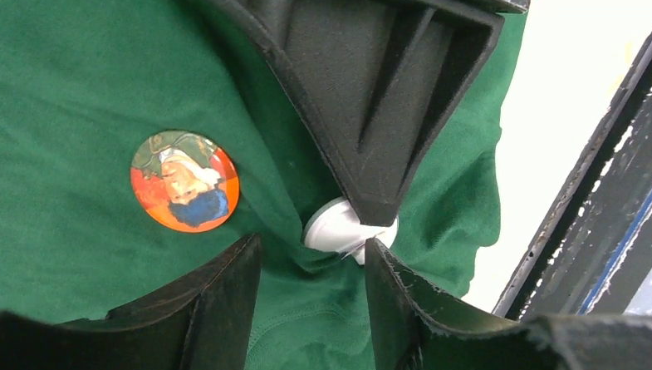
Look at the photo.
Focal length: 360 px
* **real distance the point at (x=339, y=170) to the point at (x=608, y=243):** 25.6 cm
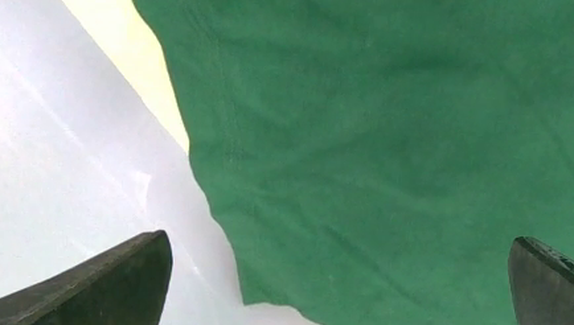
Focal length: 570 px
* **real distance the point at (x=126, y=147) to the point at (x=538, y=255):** 18.8 cm
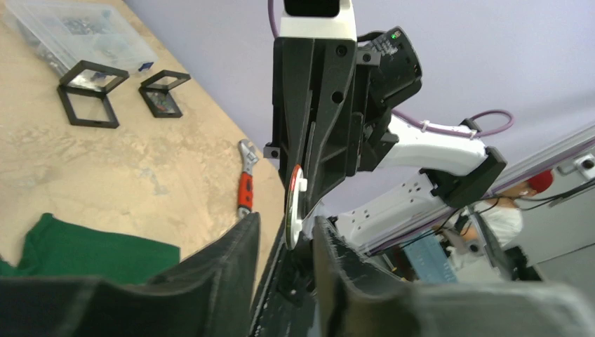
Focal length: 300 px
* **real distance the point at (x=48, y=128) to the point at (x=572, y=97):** 100.9 cm
